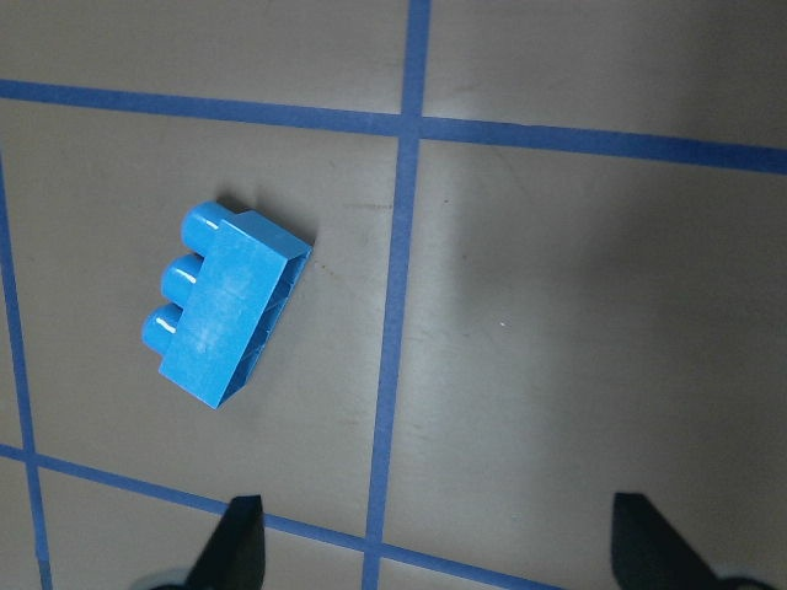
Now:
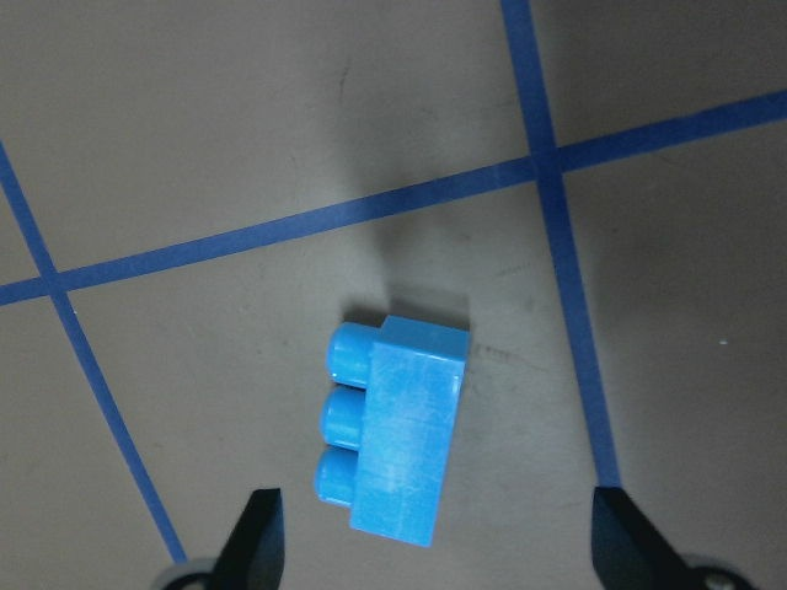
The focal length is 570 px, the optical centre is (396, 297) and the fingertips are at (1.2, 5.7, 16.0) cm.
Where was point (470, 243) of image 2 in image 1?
[333, 171]
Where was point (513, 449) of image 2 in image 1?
[318, 359]
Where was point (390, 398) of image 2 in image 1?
[221, 271]
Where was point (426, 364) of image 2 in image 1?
[256, 250]
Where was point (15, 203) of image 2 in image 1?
out of view
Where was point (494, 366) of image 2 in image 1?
[323, 283]
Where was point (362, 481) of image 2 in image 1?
[178, 335]
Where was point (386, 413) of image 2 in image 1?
[214, 283]
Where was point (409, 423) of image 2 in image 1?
[229, 297]
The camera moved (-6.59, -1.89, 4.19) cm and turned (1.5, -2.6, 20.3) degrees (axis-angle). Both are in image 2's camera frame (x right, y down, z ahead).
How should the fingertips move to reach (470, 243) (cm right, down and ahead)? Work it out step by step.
Same point in image 1: (333, 171)
Lens distortion: small
Corrected for the turn = (333, 171) rotated by (-1.5, 2.6, -20.3) degrees = (322, 212)
Parallax in x = 322 − 470 = -148 px
Pixels from centre = 322 − 396 = -74 px
Depth = (focal length × move right − pixels from centre × move ahead) ÷ parallax = (570 × (-6.59) − (-74) × 4.19) ÷ (-148) = (-3756.3 − (-310.06)) ÷ (-148) = -3446.24 ÷ (-148) = 23.3 cm
Right of the camera = (x − centre x) × depth ÷ focal length = (470 − 396) × 23.3 ÷ 570 = 3.0 cm
Down from the camera = (y − centre y) × depth ÷ focal length = (243 − 297) × 23.3 ÷ 570 = -2.2 cm
From the fingertips = (right, down, depth) − fingertips = (3.0, -2.2, 23.3) − (1.2, 5.7, 16.0) = (1.8, -7.9, 7.3) cm
Would the fingertips close on that exact spot? no
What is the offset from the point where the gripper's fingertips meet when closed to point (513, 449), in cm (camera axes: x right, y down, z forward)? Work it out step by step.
Same point in image 1: (318, 359)
Lens distortion: small
Corrected for the turn = (318, 359) rotated by (-1.5, 2.6, -20.3) degrees = (372, 392)
Parallax in x = 372 − 513 = -141 px
Pixels from centre = 372 − 396 = -24 px
Depth = (focal length × move right − pixels from centre × move ahead) ÷ parallax = (570 × (-6.59) − (-24) × 4.19) ÷ (-141) = (-3756.3 − (-100.56)) ÷ (-141) = -3655.74 ÷ (-141) = 25.9 cm
Right of the camera = (x − centre x) × depth ÷ focal length = (513 − 396) × 25.9 ÷ 570 = 5.3 cm
Down from the camera = (y − centre y) × depth ÷ focal length = (449 − 297) × 25.9 ÷ 570 = 6.9 cm
From the fingertips = (right, down, depth) − fingertips = (5.3, 6.9, 25.9) − (1.2, 5.7, 16.0) = (4.1, 1.2, 9.9) cm
Would the fingertips close on that exact spot? no
